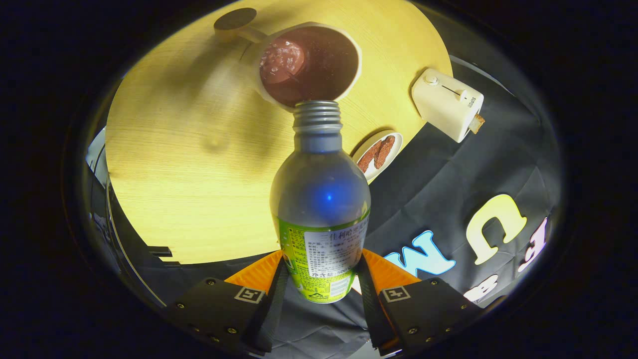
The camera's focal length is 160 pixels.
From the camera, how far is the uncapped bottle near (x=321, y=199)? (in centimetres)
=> 7.7 centimetres or so.
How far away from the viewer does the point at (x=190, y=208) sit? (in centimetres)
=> I'd estimate 23.5 centimetres.
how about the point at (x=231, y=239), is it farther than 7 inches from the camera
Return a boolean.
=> true
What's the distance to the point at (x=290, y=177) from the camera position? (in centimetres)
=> 8.2 centimetres or so.
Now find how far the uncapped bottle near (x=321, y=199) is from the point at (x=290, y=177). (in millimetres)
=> 21 millimetres
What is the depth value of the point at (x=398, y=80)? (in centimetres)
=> About 25.8 centimetres.
